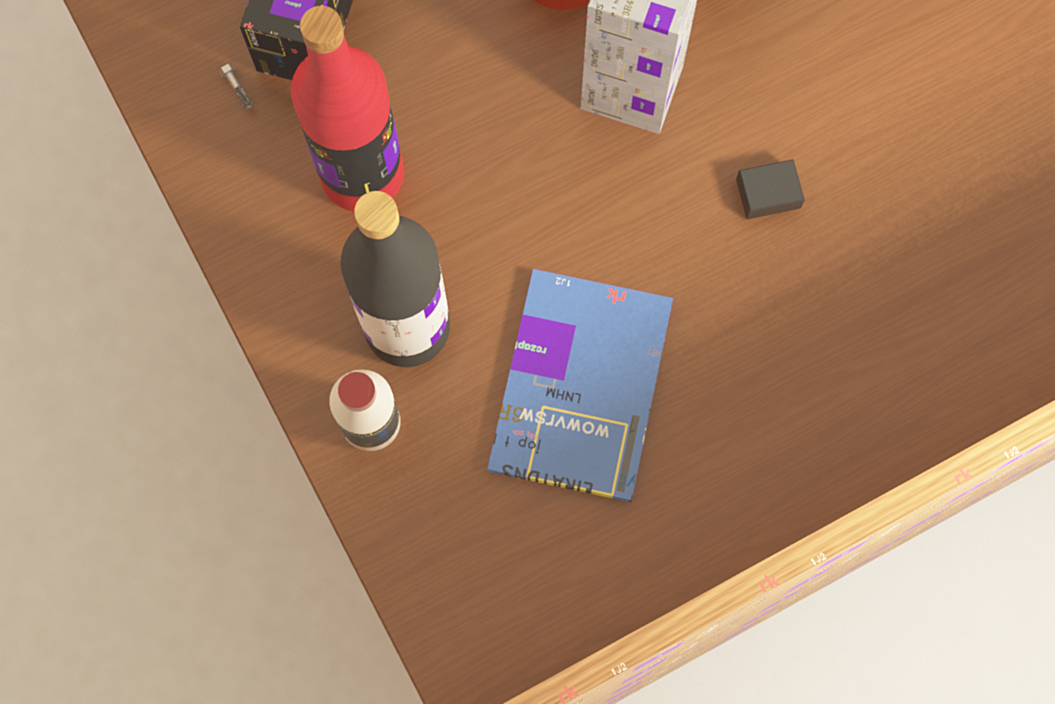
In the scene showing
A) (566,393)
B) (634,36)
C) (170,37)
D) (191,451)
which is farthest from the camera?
(191,451)

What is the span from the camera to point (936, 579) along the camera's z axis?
202.9 centimetres

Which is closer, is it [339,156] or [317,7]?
[317,7]

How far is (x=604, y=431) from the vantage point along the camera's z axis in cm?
142.3

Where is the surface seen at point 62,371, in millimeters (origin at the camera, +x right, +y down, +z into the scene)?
(-592, 25, 2099)

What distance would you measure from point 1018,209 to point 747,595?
54.1cm

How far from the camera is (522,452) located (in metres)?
1.418

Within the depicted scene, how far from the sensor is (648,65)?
4.515 feet

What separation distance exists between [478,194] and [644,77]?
0.630ft

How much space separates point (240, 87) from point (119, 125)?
2.404 feet

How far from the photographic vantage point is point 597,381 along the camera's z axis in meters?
1.434

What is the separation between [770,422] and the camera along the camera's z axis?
1436 millimetres

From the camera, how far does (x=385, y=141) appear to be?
1371 mm

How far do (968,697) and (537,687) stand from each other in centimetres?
103.4

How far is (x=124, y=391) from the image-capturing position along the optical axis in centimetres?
209.2

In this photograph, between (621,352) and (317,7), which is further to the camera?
(621,352)

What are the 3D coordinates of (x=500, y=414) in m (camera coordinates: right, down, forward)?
(-0.023, 0.054, 1.427)
